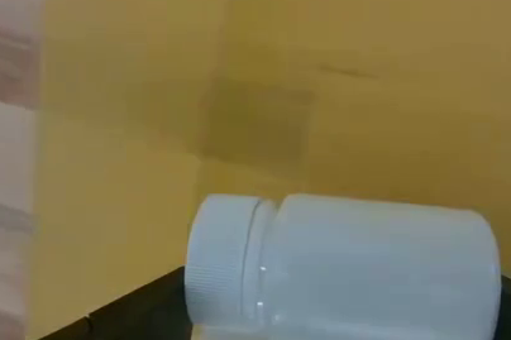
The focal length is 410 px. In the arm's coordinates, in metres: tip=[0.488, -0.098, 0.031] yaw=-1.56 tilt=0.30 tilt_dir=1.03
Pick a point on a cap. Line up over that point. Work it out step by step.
Cap: pixel (215, 274)
Spot straight below the gripper: (330, 280)
Offset right in the image ~ -0.022 m
Offset up in the image ~ 0.007 m
Image right, in the arm's axes = (cos(yaw), sin(yaw)) = (cos(-1.56), sin(-1.56)) = (0.011, -1.000)
Image up, in the arm's axes = (-sin(yaw), cos(yaw)) = (1.000, 0.011)
Move = offset right * image right + offset up * image up = -0.022 * (0.011, -1.000) + 0.007 * (1.000, 0.011) = (0.007, 0.022) m
New position = tip + move = (0.488, -0.098) + (0.007, 0.022) = (0.495, -0.076) m
Distance to move = sqrt(0.007**2 + 0.022**2) = 0.023 m
Already lined up (within 0.02 m)? 0.023 >= 0.02, so no
